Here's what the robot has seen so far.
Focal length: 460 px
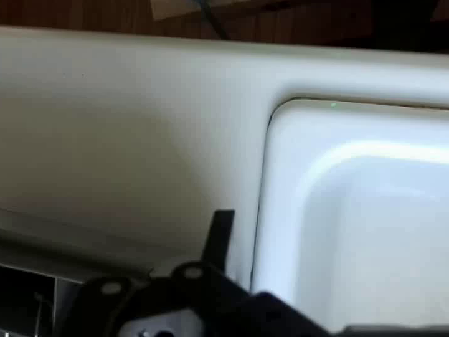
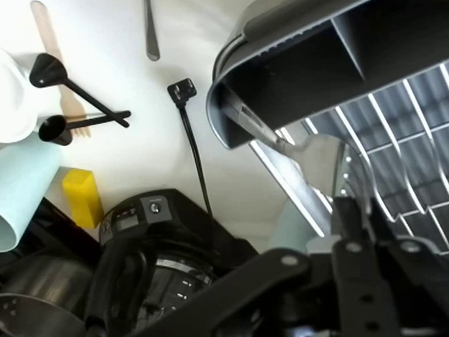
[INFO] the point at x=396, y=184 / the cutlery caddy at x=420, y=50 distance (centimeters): 21.4
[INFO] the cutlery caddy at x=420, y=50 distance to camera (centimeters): 25.0
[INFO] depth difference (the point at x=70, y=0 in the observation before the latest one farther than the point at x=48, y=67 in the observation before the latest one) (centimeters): 105.8
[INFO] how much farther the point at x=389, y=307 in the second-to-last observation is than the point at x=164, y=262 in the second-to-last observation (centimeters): 22.8
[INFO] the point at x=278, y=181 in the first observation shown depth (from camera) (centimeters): 42.3
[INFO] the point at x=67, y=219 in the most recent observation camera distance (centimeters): 68.6
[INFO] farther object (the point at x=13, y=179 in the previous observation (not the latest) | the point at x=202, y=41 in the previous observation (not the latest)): point at x=13, y=179 in the previous observation (not the latest)
